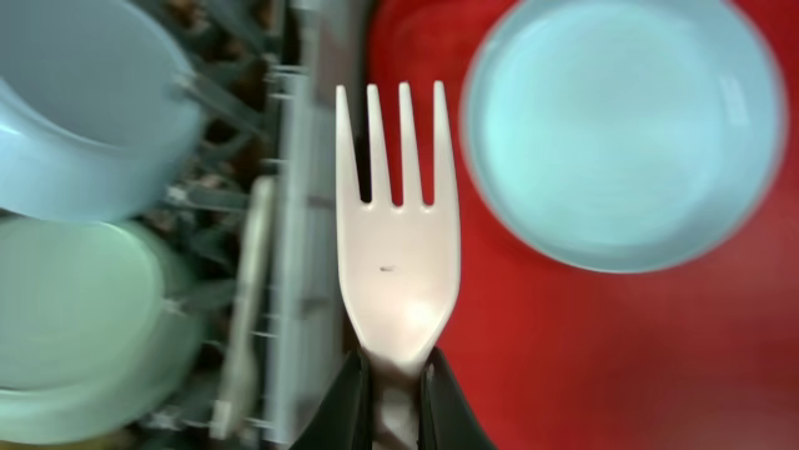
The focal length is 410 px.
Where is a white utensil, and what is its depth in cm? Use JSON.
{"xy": [397, 239], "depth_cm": 8.5}
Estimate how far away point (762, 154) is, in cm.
24.5
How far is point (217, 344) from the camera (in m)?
0.253
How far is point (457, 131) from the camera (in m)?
0.269
